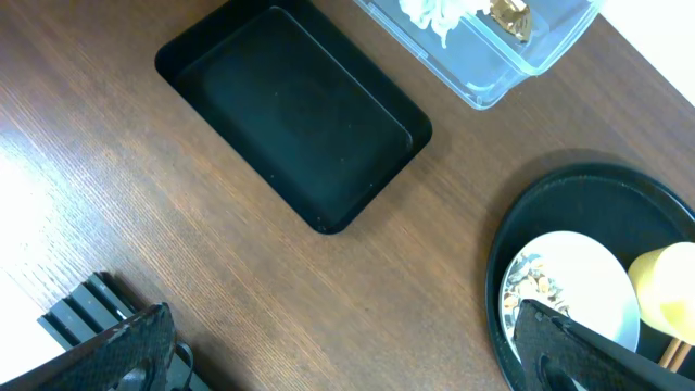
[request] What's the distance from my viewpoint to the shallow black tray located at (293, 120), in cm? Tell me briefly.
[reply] Somewhere near 41.6 cm.
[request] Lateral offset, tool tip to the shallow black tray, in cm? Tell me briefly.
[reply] Close to 6.4 cm to the left.
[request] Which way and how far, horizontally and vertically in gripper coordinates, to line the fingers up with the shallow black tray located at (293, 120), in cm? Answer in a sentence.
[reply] The gripper should go 6.4 cm to the left and 3.0 cm down.
